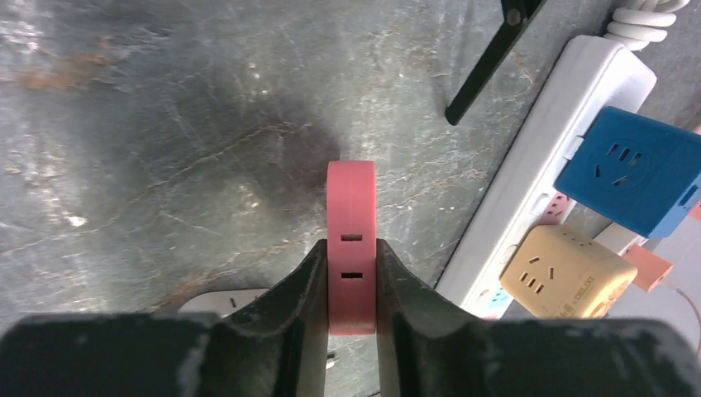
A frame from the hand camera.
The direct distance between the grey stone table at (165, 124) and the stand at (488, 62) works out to 13 centimeters.
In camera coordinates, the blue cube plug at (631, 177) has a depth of 20 centimeters.
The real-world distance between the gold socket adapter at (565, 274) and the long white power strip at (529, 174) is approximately 7 centimeters.
